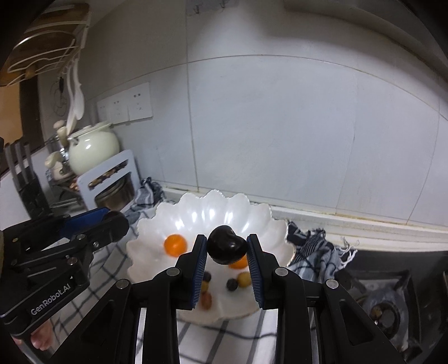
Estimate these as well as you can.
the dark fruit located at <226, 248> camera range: 11.1 centimetres
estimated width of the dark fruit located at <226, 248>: 2.7 centimetres
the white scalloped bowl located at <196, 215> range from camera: 37.7 centimetres
